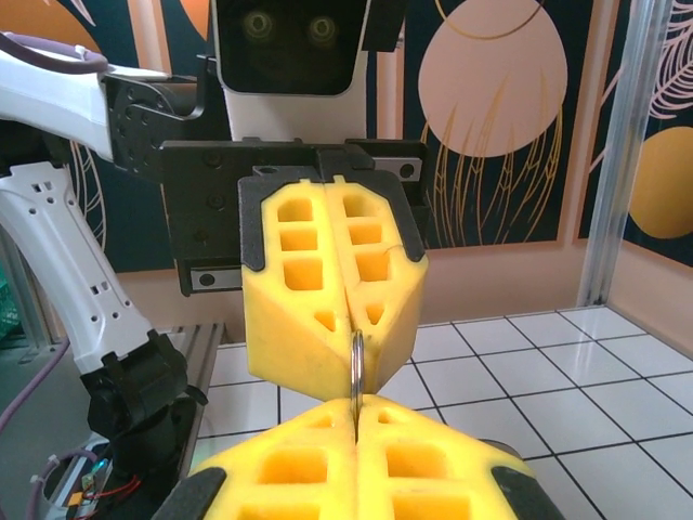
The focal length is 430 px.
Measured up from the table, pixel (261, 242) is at 13.3in.
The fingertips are 12.1in off the table.
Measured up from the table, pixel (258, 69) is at 15.1in.
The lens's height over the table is 14.7in.
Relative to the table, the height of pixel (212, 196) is 13.5in.
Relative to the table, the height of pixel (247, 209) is 13.6in.
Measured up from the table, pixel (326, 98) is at 14.7in.
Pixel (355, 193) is 13.6in above the table.
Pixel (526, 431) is 0.0in above the table.
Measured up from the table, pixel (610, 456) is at 0.0in.
